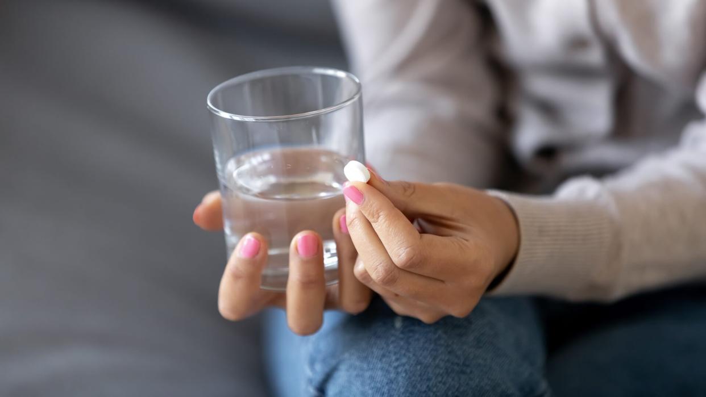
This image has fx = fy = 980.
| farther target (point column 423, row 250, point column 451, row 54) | Point column 451, row 54. |
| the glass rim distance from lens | 48.7 centimetres. |
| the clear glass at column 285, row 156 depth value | 45.4 centimetres. |
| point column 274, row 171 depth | 45.0 centimetres. |
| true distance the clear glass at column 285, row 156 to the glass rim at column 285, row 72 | 5.4 centimetres. |
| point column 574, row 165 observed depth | 66.3 centimetres. |
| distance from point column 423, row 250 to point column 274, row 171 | 8.1 centimetres. |
